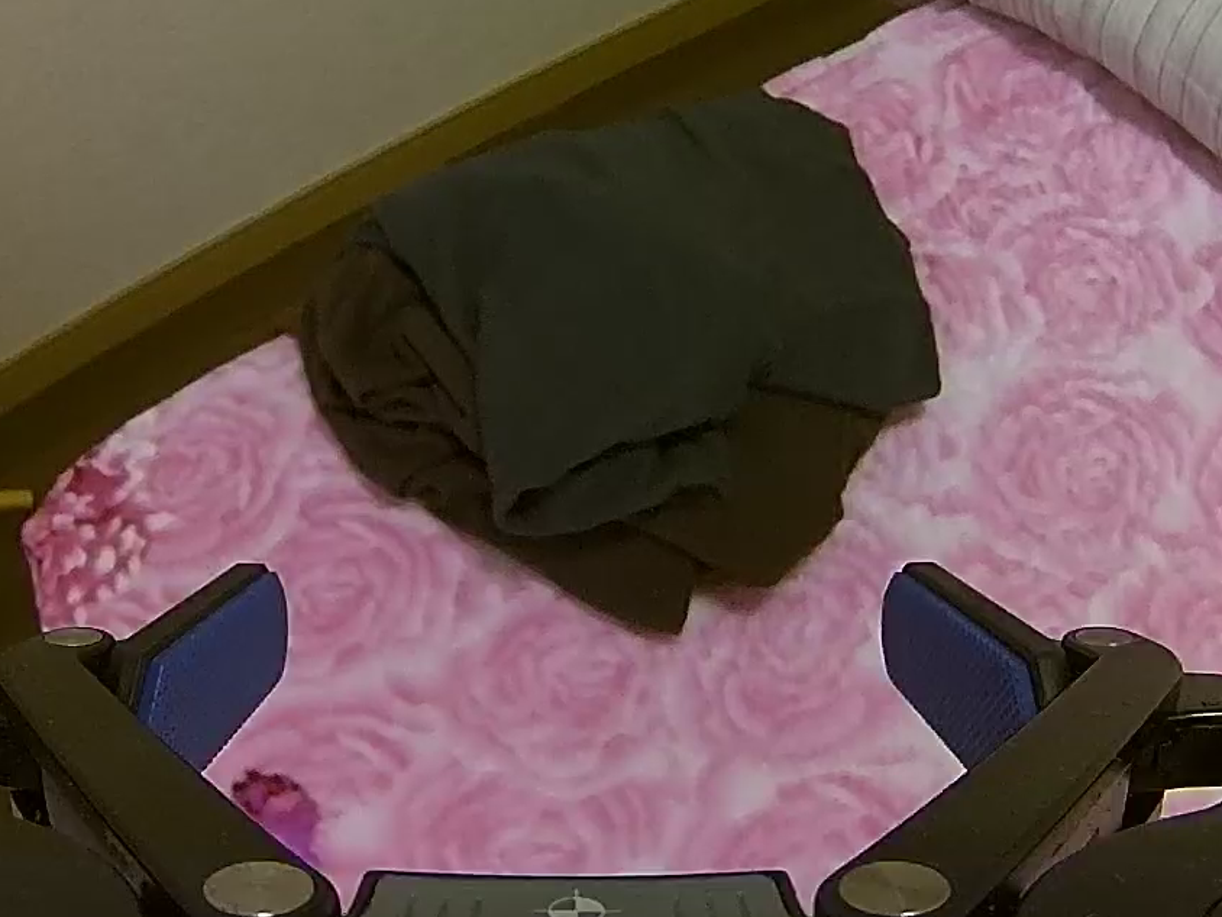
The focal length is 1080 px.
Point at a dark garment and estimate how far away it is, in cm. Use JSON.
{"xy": [630, 351], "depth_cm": 54.4}
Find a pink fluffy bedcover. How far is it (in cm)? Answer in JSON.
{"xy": [1185, 436], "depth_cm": 51.9}
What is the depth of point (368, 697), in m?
0.53
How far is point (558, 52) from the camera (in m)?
1.47
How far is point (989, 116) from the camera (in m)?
0.68
